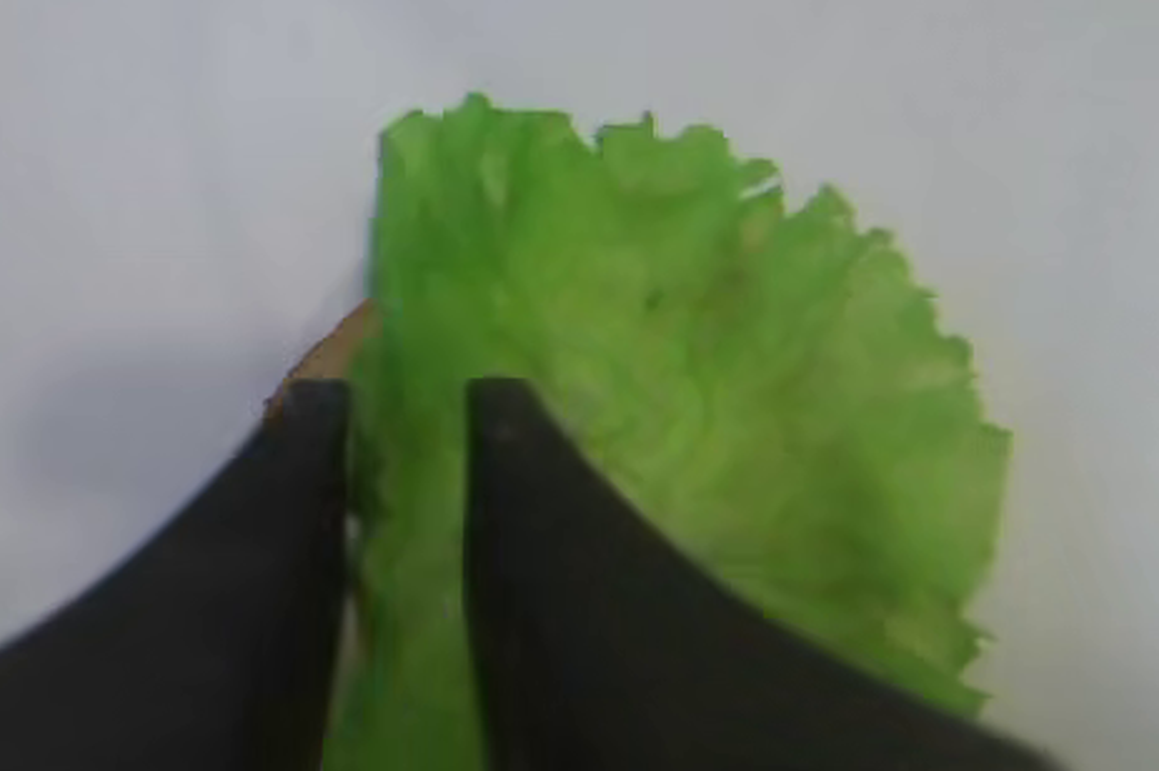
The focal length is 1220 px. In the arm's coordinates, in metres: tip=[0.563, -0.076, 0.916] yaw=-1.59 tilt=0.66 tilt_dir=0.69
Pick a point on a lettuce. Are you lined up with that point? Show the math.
Lettuce: pixel (704, 384)
Where the gripper would land if it went straight down: (626, 428)
Offset right in the image ≈ 0.017 m
Offset up in the image ≈ 0.007 m
Image right, in the arm's axes = (cos(yaw), sin(yaw)) = (cos(-1.59), sin(-1.59)) = (-0.019, -1.000)
Image up, in the arm's axes = (-sin(yaw), cos(yaw)) = (1.000, -0.019)
Move = offset right × image right + offset up × image up = 0.017 × (-0.019, -1.000) + 0.007 × (1.000, -0.019) = (0.007, -0.017) m
Target = tip + move = (0.563, -0.076) + (0.007, -0.017) = (0.570, -0.093) m
Length of the move = √(0.007² + (-0.017)²) = 0.018 m
Lined up (within 0.02 m)? 0.018 < 0.02, so yes
